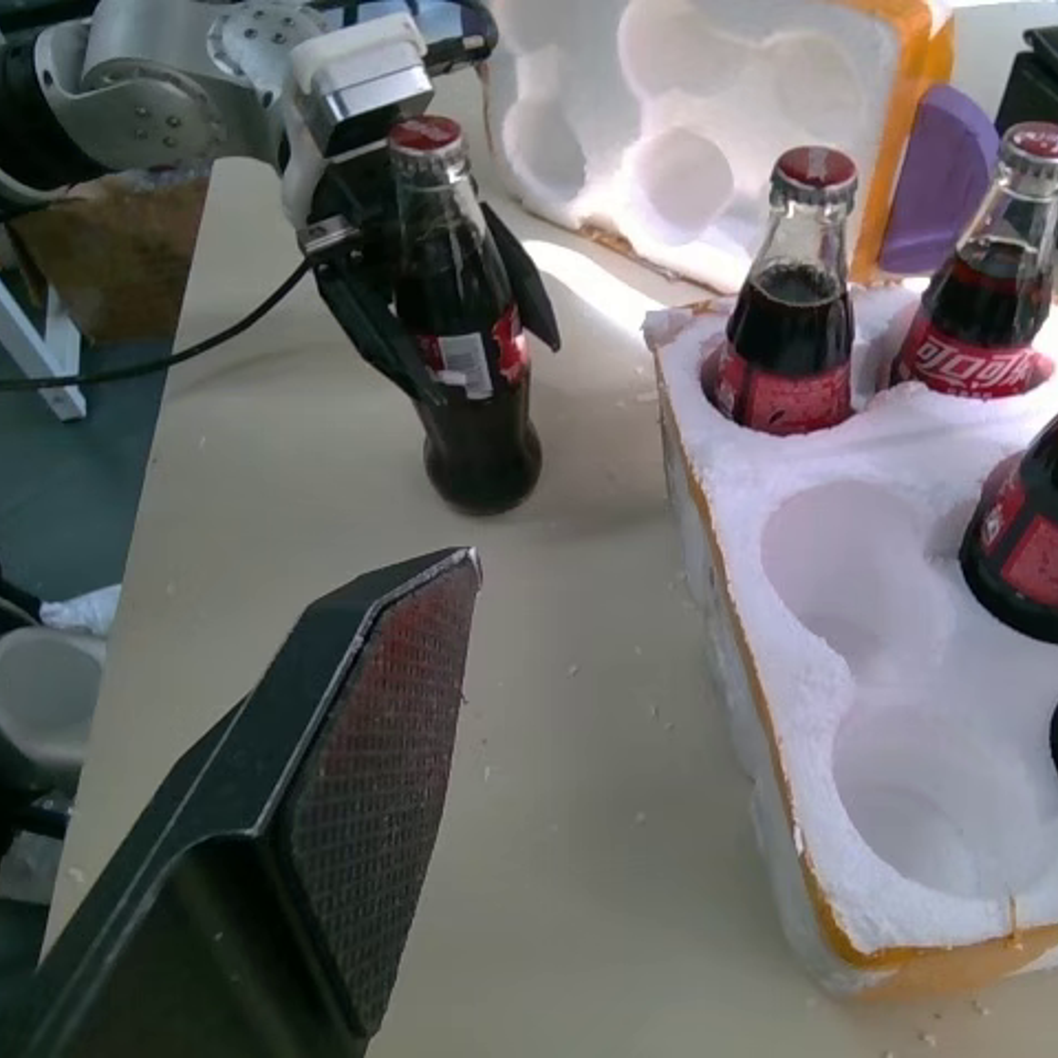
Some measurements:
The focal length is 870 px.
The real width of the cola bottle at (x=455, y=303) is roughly 4.5 centimeters.
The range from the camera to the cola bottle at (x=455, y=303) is 33.2 centimeters.
